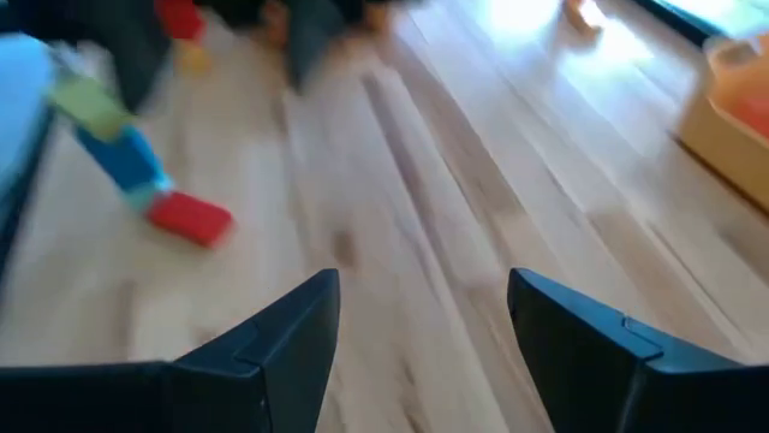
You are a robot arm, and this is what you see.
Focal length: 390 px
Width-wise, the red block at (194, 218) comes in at 32 mm.
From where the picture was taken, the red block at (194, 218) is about 308 mm away.
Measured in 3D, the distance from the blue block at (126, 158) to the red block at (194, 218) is 63 mm.
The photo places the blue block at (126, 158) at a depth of 283 mm.
